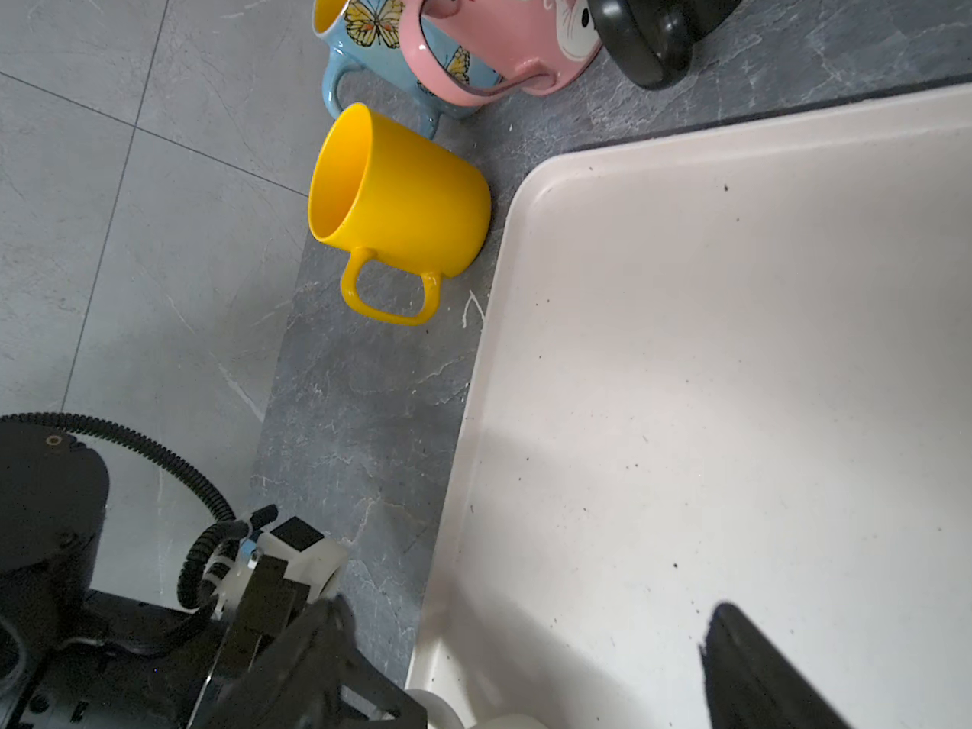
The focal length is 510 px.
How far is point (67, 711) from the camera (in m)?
0.185
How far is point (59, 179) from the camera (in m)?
0.525
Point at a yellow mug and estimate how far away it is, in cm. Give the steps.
Pixel: (400, 198)
Endpoints: (344, 297), (432, 142)
Size in the image = √((432 - 344)² + (297 - 142)²) = 178 px
Physical size ≈ 10.4 cm
Distance from the camera = focal length · physical size / size in the image = 510 · 10.4 / 178 = 29.8 cm
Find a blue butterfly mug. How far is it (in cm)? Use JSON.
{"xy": [354, 14], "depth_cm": 31.1}
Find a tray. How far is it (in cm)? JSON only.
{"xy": [843, 360], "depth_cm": 18.6}
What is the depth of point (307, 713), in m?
0.077
